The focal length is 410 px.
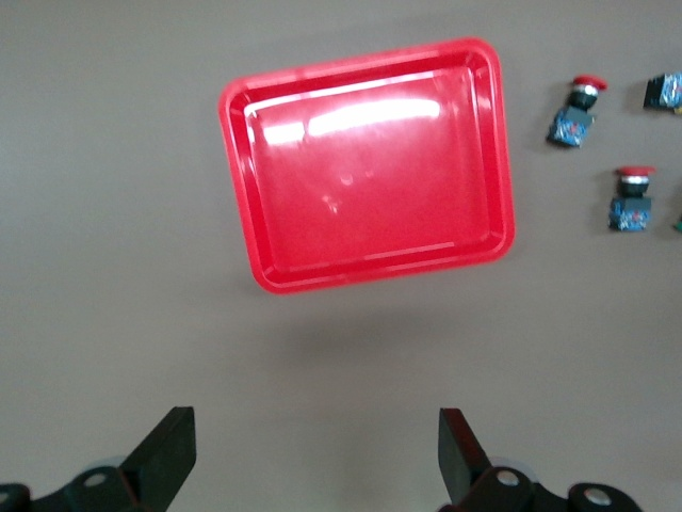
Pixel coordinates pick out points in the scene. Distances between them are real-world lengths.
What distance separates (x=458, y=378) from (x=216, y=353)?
0.338 metres

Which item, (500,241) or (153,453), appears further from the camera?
(500,241)

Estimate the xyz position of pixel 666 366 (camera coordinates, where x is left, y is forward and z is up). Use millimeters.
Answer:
(-450, 571, -147)

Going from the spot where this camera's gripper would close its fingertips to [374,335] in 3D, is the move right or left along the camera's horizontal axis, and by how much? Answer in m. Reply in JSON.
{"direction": "right", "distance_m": 0.052}

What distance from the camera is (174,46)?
0.494m

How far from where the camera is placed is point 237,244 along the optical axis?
541mm

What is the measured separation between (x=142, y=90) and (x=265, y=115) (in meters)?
0.155

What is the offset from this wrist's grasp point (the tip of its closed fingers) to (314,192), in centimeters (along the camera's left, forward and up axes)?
(2.7, 36.1, 14.9)

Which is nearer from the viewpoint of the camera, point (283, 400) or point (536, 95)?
point (536, 95)

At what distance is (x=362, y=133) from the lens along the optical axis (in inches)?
20.09

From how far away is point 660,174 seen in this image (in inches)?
20.60

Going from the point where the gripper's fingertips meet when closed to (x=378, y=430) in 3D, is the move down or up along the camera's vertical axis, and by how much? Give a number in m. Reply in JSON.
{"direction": "down", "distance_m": 0.181}

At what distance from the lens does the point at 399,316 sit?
0.558 meters

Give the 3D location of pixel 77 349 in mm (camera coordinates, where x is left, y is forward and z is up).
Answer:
(372, 570, -123)

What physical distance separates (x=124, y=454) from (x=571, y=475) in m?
0.660

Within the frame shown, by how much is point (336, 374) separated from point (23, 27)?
57.9 centimetres

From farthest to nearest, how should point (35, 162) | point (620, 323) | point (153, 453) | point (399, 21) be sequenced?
point (620, 323), point (35, 162), point (399, 21), point (153, 453)

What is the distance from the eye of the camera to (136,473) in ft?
0.370

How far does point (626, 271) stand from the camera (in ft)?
1.792

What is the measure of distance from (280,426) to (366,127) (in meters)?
0.427

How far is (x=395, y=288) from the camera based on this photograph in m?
0.551

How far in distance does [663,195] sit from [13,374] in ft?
2.996

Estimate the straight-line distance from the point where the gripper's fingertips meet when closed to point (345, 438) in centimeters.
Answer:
47.3

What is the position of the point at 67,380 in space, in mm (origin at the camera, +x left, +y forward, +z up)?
(391, 579, -169)

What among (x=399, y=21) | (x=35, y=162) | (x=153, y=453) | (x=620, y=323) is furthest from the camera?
(x=620, y=323)

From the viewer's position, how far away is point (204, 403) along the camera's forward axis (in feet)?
1.919
